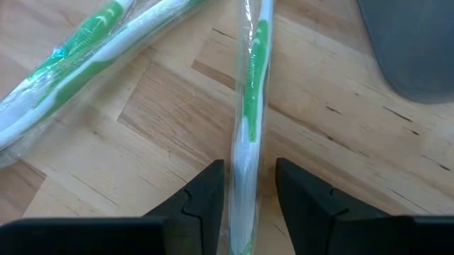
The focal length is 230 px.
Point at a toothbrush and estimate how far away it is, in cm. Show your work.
Location: (246, 144)
Endpoints: (238, 126), (262, 128)
Size in the image = √((262 - 238)² + (128 - 126)²) = 24 px
Physical size ≈ 1.1 cm
Depth = focal length × physical size / size in the image = 230 × 1.1 / 24 = 10.5 cm
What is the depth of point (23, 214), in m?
0.12
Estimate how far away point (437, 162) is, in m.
0.10
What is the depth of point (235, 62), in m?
0.11
